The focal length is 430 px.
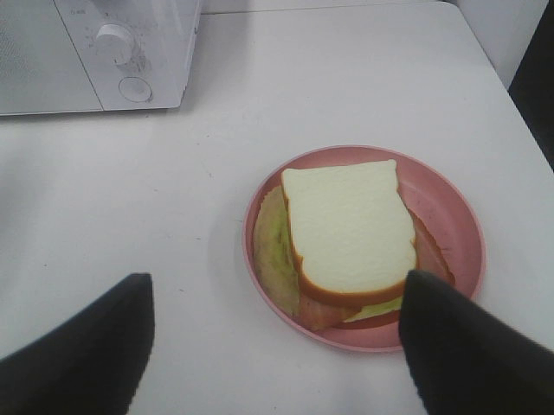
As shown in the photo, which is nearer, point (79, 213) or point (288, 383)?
point (288, 383)

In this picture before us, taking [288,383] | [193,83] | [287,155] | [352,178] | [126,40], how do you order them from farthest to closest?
[193,83], [287,155], [126,40], [352,178], [288,383]

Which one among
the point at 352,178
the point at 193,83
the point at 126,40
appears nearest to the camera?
the point at 352,178

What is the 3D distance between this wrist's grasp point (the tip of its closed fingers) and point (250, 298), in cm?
26.9

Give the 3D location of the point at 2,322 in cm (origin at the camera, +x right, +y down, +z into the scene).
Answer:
(-23.8, 11.4, 37.8)

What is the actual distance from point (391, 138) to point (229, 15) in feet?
1.154

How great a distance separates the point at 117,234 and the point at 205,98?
0.217m

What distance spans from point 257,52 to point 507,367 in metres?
0.597

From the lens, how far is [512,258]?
1.311 ft

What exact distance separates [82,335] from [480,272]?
1.143 feet

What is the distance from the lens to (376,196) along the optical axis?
37.7cm

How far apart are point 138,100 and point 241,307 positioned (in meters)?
0.280

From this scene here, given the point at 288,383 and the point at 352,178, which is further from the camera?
the point at 352,178

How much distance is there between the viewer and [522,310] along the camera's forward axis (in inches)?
14.50

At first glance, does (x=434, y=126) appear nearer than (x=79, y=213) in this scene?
No

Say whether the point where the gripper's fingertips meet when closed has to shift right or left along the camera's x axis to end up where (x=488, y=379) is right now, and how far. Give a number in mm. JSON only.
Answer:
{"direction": "right", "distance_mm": 38}

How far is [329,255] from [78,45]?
0.338 metres

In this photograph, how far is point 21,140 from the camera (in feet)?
1.714

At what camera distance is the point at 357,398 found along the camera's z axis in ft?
1.077

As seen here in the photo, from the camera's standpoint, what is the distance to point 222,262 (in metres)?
0.405

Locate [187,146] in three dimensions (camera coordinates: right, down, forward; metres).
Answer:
(-0.105, -0.052, 0.504)

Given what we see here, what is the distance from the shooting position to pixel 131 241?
0.424 m

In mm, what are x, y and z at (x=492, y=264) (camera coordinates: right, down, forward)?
(195, 67, 396)

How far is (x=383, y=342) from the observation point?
342mm

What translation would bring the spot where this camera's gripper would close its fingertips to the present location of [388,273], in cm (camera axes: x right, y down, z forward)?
(8.5, 3.2, 21.1)

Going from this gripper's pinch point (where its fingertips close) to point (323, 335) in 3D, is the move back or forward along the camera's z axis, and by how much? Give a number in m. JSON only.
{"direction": "forward", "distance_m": 0.223}

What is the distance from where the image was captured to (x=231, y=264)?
0.403 metres
